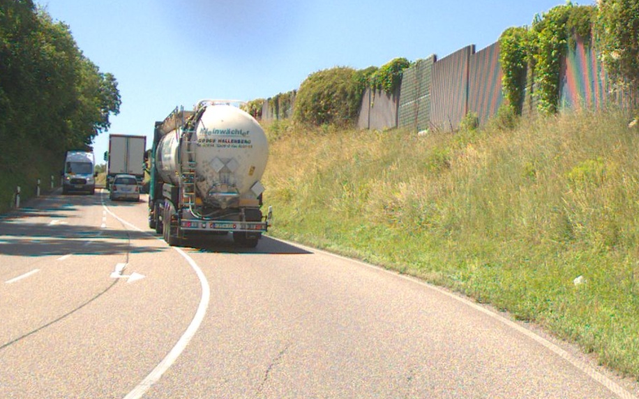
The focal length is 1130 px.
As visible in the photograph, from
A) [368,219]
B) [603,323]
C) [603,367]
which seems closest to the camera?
[603,367]

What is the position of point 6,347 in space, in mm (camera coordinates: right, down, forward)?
(-3019, 1368, 11296)

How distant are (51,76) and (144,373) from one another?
7286 cm

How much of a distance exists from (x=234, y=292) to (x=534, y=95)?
833 inches

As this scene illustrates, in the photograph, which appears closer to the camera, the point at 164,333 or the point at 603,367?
the point at 603,367

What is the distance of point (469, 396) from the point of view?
8.47 m

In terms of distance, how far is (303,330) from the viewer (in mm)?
12821

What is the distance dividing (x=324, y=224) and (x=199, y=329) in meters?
28.3

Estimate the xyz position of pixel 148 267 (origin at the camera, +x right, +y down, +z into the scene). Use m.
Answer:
(-3.39, 1.30, 23.00)

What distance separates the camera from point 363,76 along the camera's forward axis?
2418 inches

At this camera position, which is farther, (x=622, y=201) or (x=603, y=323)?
(x=622, y=201)

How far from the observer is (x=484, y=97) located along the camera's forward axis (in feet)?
144

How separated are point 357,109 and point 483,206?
117ft

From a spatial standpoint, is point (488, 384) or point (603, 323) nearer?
point (488, 384)

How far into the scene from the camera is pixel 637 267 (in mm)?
16682

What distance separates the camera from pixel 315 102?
65.9 m

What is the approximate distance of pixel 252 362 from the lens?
10.3 metres

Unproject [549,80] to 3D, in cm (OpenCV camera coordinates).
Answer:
(741, -367, 3589)

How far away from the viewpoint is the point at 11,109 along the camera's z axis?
71.1 m

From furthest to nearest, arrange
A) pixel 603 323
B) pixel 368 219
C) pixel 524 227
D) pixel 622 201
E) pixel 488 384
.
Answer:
pixel 368 219
pixel 524 227
pixel 622 201
pixel 603 323
pixel 488 384

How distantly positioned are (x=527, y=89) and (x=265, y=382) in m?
31.9

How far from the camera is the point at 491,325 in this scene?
1330cm

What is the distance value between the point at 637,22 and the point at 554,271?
713cm
